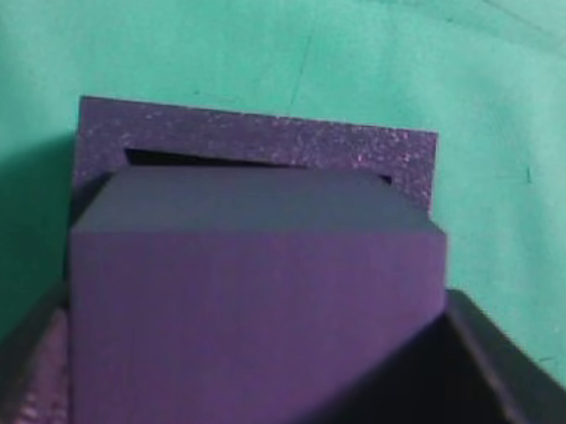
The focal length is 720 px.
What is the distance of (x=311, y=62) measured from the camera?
0.784 feet

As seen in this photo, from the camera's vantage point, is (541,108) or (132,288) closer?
(132,288)

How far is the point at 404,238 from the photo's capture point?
0.110 meters

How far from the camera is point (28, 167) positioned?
242 millimetres

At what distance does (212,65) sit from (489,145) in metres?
0.096

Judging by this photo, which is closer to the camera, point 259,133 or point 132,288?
point 132,288

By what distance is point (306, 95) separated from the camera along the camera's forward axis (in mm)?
240

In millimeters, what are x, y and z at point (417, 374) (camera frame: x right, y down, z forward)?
(19, 23, 106)

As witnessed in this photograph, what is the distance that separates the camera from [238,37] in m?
0.238

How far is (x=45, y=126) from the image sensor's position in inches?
9.43

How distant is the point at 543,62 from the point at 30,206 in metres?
0.178

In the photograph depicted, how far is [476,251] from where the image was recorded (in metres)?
0.247

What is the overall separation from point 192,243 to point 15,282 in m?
0.163

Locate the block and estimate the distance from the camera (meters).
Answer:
(256, 356), 0.107 meters

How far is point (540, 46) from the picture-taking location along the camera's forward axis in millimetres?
239

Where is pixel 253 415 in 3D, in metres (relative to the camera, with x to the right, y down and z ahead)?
(-0.004, 0.029, 0.108)

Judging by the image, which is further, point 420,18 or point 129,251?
point 420,18

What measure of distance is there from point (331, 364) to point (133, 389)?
28mm
